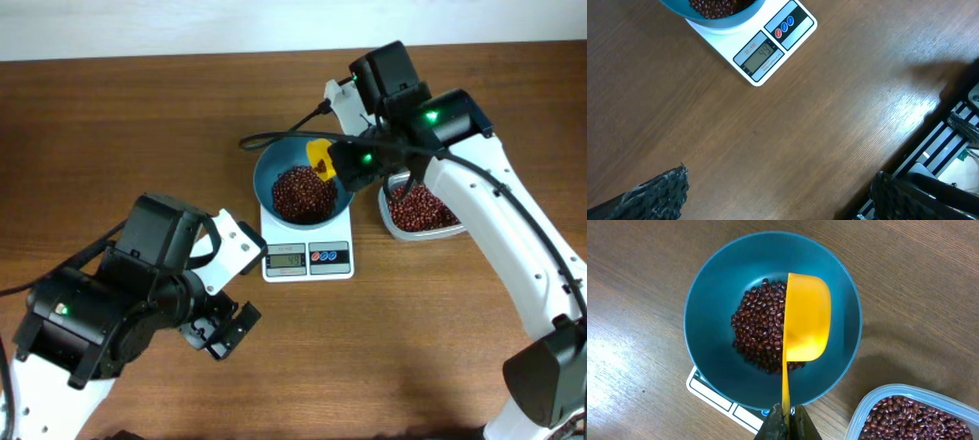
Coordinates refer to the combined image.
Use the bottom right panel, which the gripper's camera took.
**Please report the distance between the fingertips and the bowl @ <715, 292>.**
18.0 cm

